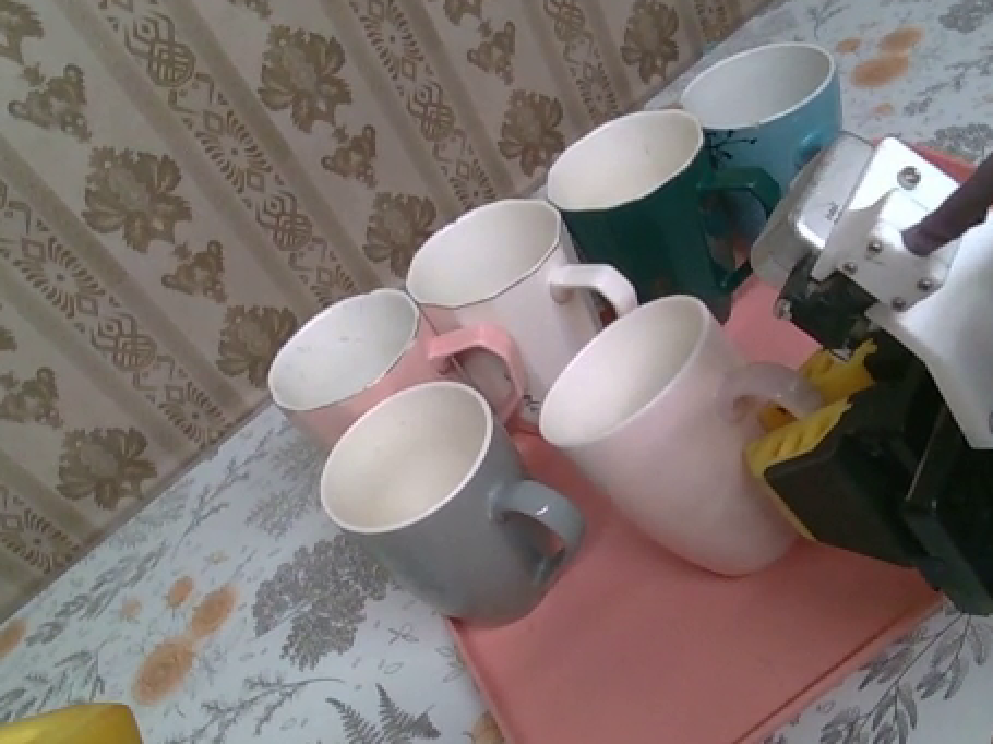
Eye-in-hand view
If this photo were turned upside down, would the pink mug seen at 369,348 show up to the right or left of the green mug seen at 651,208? right
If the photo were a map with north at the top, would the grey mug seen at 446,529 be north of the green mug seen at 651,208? no
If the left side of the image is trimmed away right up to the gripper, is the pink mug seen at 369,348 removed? yes
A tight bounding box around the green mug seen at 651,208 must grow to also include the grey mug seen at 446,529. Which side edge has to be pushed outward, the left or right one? left
